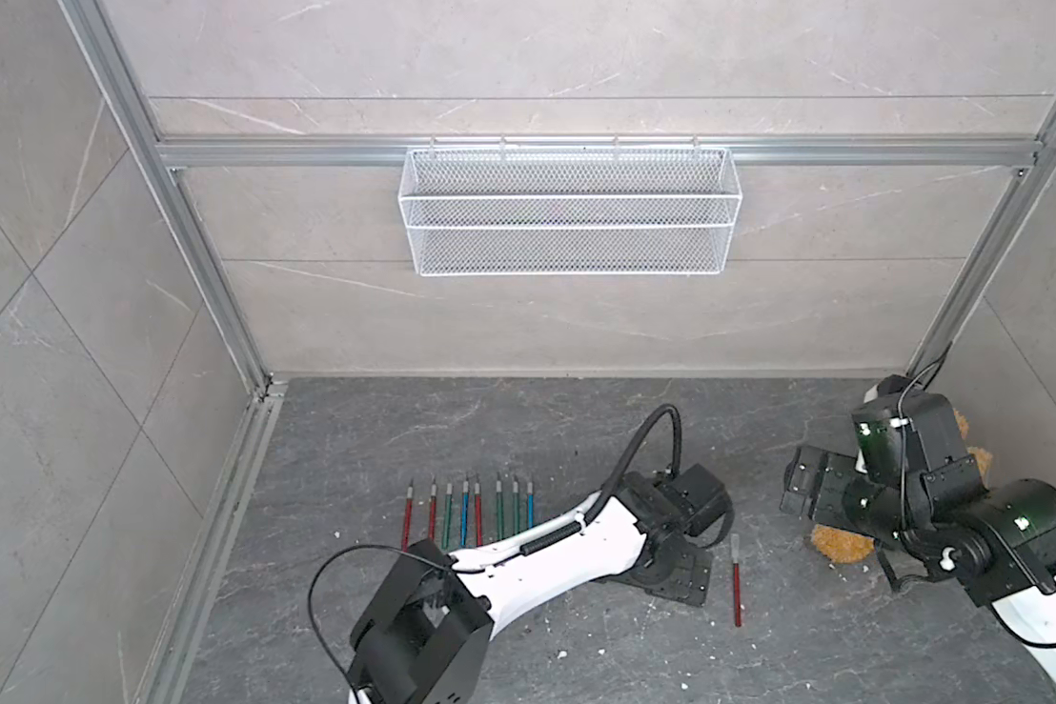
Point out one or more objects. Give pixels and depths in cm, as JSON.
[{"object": "blue carving knife", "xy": [466, 505], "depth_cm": 105.9}, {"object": "white wire mesh basket", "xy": [461, 218], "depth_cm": 90.2}]
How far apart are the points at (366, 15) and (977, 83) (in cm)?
76.8
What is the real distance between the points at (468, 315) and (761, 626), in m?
0.672
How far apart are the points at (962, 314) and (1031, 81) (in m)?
0.366
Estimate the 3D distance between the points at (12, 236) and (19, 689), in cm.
47.0
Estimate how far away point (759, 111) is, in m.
0.912
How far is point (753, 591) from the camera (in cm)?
97.2
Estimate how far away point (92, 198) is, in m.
0.842
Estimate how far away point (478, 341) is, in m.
1.213
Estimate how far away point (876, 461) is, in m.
0.534
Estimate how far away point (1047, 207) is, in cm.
97.8
